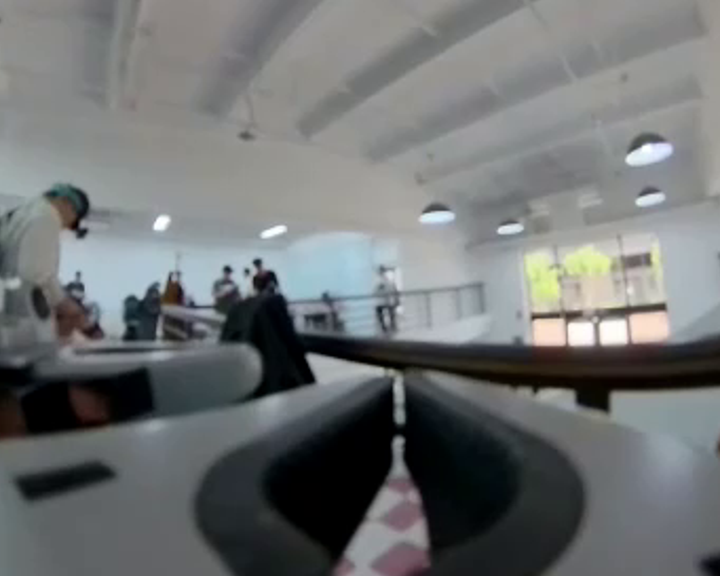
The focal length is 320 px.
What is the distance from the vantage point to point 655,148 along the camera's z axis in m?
2.234

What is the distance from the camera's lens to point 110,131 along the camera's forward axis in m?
3.153

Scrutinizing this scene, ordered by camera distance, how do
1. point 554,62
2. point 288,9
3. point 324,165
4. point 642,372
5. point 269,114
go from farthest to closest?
point 324,165 → point 269,114 → point 554,62 → point 288,9 → point 642,372

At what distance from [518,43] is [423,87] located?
51.37 inches

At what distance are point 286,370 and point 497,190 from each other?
5.845 meters

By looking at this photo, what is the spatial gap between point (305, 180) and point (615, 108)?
4.767 metres

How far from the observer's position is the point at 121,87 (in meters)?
2.633

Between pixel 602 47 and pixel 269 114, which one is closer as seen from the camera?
pixel 602 47

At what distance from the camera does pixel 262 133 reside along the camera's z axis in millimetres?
4120

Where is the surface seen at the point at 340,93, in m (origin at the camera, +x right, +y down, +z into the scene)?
(-0.299, -2.518, 3.675)

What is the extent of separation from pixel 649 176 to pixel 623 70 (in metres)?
2.338

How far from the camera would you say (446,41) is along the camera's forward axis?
8.483 feet

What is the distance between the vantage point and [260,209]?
4.290m

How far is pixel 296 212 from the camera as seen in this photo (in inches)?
177.42

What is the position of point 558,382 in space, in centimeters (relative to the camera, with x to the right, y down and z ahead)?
(32.3, 17.0, 47.5)

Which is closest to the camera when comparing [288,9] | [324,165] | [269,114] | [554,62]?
[288,9]

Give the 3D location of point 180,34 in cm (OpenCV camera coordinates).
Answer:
(-181.0, -230.0, 226.5)

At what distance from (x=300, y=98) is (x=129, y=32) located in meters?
2.196

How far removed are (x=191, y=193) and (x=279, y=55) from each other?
2.086m

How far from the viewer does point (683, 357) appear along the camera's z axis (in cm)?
32.9

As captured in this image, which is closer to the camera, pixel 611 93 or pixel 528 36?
pixel 528 36

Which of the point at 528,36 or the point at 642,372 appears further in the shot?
the point at 528,36

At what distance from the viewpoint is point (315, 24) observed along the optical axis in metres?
2.400
